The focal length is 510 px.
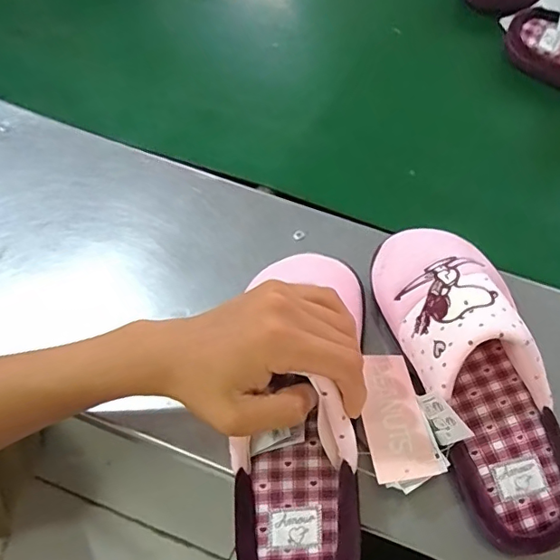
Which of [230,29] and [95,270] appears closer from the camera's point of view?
[95,270]

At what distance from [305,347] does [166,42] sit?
0.561 metres

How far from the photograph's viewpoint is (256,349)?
28.4cm

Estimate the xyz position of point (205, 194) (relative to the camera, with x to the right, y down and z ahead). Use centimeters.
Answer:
(-6.1, -7.3, 50.9)

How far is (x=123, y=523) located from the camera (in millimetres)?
1047

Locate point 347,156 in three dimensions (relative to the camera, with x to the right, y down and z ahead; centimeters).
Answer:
(7.3, -12.0, 53.4)

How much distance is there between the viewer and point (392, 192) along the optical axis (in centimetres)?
52.0

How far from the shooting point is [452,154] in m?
0.520

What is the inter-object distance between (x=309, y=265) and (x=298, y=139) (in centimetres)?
18.2

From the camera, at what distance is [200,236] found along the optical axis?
1.596ft

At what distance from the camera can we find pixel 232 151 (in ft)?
1.839

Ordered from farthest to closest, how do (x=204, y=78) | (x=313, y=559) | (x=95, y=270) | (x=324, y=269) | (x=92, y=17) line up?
(x=92, y=17) > (x=204, y=78) > (x=95, y=270) > (x=324, y=269) > (x=313, y=559)

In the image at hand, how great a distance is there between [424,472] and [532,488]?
74 mm

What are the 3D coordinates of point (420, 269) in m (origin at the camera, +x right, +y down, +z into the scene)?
(0.108, -0.007, 0.380)

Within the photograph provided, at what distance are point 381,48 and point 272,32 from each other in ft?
0.423

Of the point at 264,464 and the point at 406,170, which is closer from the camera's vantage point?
the point at 264,464

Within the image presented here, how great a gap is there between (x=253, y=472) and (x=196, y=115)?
0.399 metres

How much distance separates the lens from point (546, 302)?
39.2 centimetres

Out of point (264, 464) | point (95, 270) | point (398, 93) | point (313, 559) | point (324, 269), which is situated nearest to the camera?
point (313, 559)

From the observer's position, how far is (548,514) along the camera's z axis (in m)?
0.293

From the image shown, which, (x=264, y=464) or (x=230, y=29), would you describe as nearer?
(x=264, y=464)

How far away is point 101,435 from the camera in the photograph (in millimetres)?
1126

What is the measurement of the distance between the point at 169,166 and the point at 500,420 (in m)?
0.379
